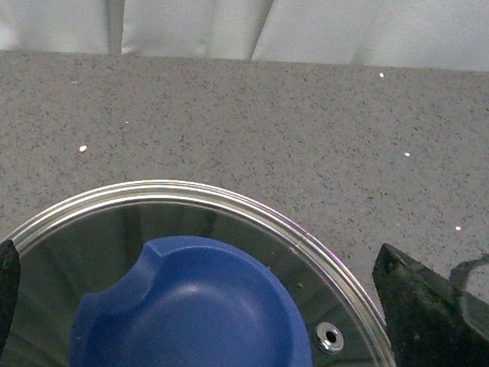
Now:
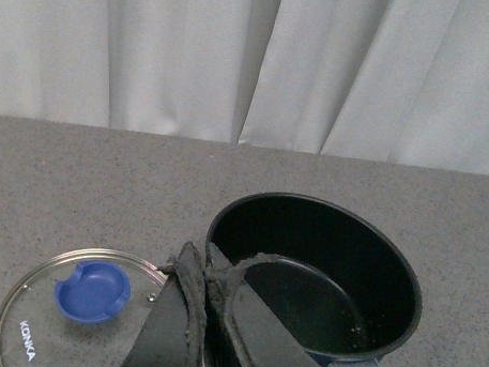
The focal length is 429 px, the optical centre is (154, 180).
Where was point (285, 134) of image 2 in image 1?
[192, 32]
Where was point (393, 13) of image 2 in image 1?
out of view
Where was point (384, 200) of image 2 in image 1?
[346, 135]
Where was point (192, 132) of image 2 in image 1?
[42, 41]
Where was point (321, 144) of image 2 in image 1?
[252, 45]
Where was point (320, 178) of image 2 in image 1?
[248, 104]
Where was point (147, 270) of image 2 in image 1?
out of view
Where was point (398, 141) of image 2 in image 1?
[369, 31]
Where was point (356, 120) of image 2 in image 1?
[305, 1]
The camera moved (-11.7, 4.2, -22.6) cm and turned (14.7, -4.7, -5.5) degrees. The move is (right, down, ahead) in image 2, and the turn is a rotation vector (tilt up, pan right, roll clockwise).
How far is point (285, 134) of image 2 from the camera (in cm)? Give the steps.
In image 1: (192, 32)
Lens distortion: small
With the camera's turn undone = (192, 32) rotated by (-14.7, 4.7, 5.5) degrees = (233, 152)
Disparity in x = 233 − 285 = -52 px
Pixels from centre = 233 − 154 = 79 px
Depth = (focal length × move right − pixels from centre × move ahead) ÷ disparity = (429 × (-11.7) − 79 × (-22.6)) ÷ (-52) = (-5019.3 − (-1785.4)) ÷ (-52) = -3233.9 ÷ (-52) = 62.2 cm
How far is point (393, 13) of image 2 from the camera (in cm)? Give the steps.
In image 1: out of view, so can't triangulate
Depth by eye ≈ 50.0 cm
